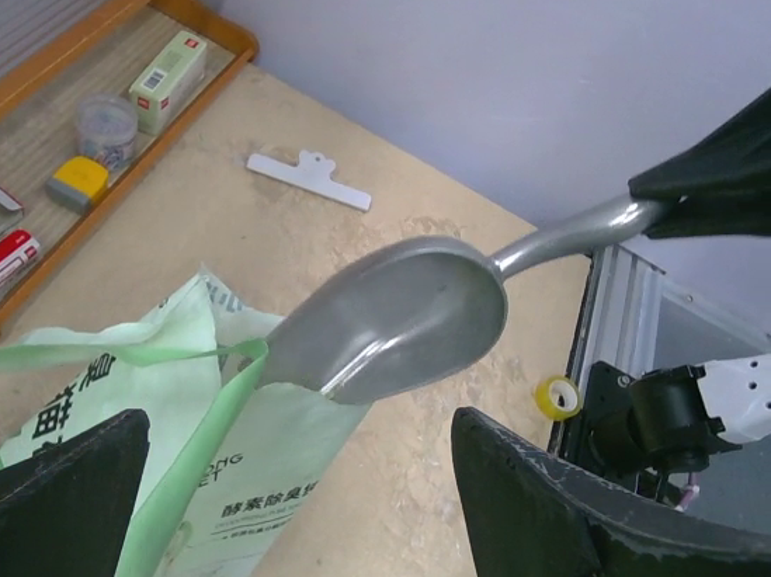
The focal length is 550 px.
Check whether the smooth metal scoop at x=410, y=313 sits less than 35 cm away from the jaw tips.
Yes

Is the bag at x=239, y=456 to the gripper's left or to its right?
Left, judging by the image.

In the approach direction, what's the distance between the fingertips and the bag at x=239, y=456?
That'd be 59 mm.

